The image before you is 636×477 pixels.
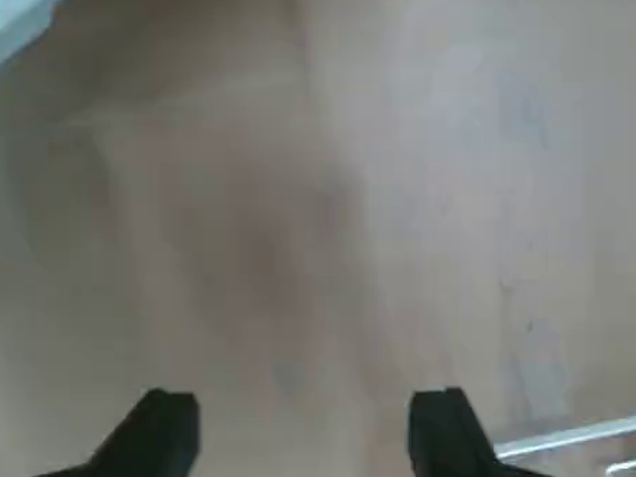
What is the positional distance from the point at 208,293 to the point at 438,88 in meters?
0.23

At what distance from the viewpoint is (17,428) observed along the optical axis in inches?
17.83

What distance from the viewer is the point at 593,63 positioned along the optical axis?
0.36 m

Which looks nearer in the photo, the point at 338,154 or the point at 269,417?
the point at 338,154

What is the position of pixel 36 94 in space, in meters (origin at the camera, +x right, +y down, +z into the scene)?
(-0.206, -0.106, 0.401)

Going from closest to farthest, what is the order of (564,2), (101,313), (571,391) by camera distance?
(564,2), (571,391), (101,313)

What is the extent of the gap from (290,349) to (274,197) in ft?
0.38

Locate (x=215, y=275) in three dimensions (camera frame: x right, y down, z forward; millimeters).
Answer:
(-77, 28, 411)

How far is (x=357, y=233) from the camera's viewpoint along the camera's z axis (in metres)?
0.39

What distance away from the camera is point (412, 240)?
391 mm

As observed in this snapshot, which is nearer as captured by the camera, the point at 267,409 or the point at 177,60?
the point at 177,60

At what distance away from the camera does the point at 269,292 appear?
0.41 meters

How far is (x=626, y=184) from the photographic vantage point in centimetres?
36.8

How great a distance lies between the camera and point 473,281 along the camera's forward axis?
391 mm

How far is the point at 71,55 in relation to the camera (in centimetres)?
39.3

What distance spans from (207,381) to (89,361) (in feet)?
0.31

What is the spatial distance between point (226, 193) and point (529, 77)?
0.23 meters

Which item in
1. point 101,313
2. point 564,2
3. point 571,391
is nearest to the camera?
point 564,2

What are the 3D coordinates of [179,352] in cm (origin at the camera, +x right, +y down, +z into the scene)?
(-10.8, 8.9, 42.5)

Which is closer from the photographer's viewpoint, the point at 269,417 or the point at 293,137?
the point at 293,137

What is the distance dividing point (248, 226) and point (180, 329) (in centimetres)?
9.9

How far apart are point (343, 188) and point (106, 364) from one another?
9.23 inches

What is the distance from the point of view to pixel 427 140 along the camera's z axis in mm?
377
